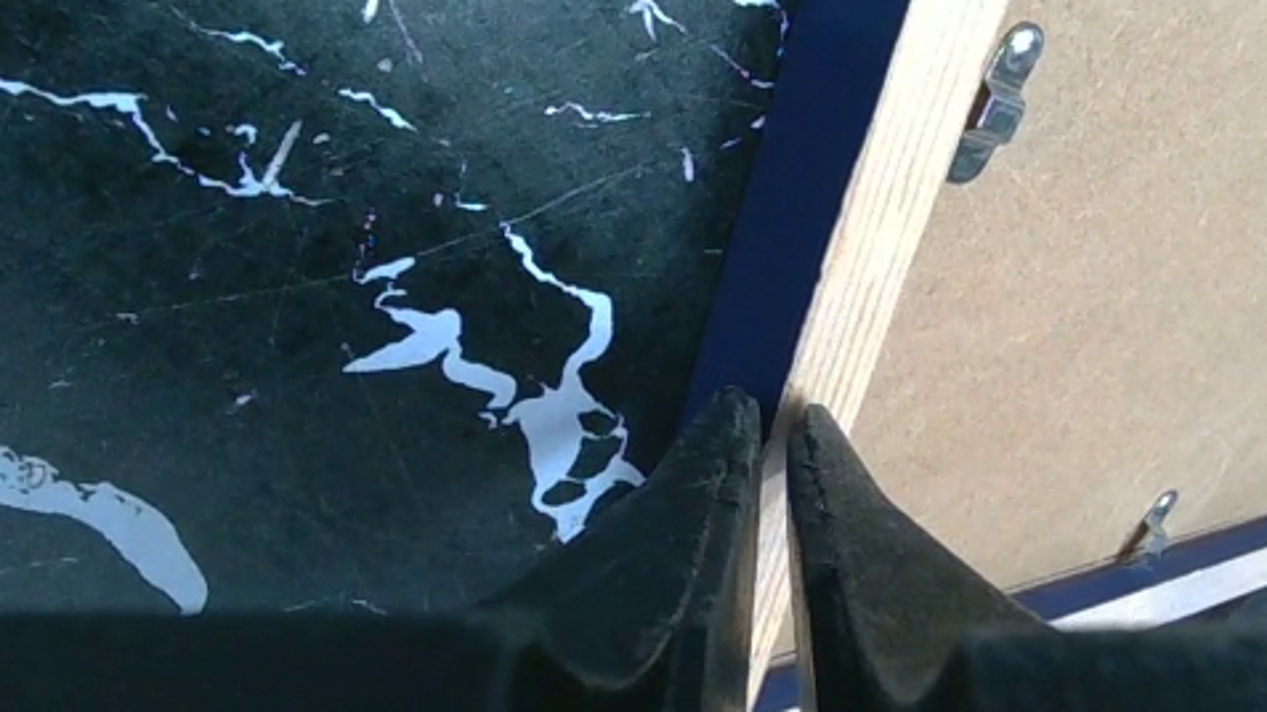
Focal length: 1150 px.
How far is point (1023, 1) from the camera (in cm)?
15.0
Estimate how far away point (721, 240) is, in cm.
15.3
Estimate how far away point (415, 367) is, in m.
0.135
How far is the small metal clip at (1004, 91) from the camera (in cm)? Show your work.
Real span ≈ 2.2 cm
Endpoints: (973, 176), (1030, 22)
Span in the image = sqrt((1030 - 973)^2 + (176 - 22)^2) = 164 px
Depth = focal length * real span / span in the image = 1150 * 2.2 / 164 = 15.4 cm
